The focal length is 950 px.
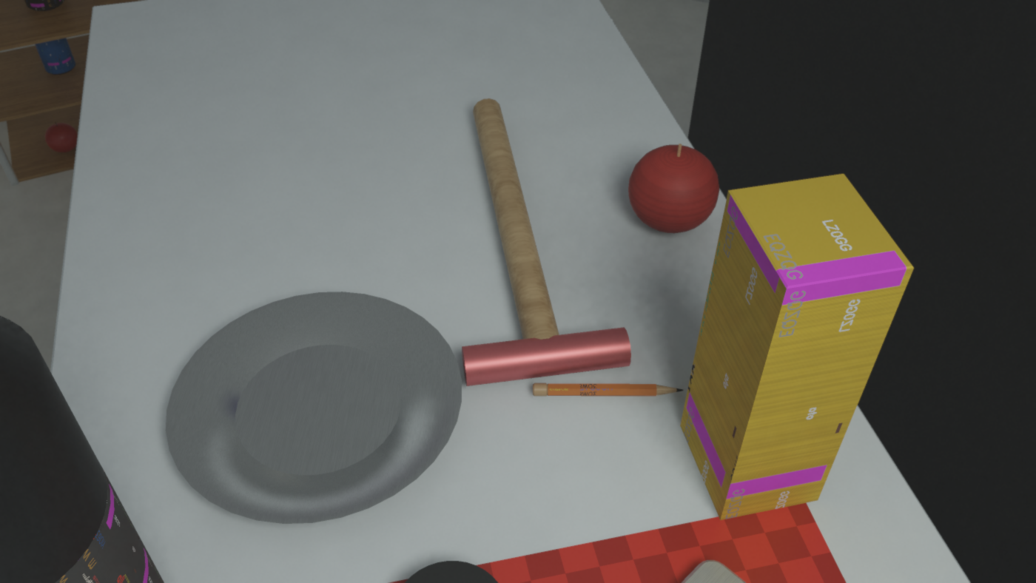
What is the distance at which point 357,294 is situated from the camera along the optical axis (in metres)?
0.68

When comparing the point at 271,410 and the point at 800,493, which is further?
the point at 271,410

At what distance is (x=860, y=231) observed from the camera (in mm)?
452

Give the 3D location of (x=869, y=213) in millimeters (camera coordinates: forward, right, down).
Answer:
(461, 170, -38)

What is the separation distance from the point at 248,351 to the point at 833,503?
38.9 centimetres

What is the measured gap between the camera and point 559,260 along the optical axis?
0.72 m

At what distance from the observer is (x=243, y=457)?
0.59m

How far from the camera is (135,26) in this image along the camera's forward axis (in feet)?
3.16

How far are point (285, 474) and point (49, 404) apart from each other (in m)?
0.25

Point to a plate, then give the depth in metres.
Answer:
[314, 408], 0.619 metres

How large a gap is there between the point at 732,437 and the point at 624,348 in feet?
0.41

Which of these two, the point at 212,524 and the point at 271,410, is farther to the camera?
the point at 271,410

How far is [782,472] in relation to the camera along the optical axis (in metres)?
0.54

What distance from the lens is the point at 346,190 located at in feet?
2.56

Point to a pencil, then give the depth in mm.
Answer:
[601,389], 625 mm

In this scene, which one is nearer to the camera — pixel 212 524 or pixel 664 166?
pixel 212 524

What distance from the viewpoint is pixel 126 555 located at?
411mm

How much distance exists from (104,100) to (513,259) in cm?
44.3

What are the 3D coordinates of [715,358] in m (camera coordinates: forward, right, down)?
(0.529, 0.110, 0.037)
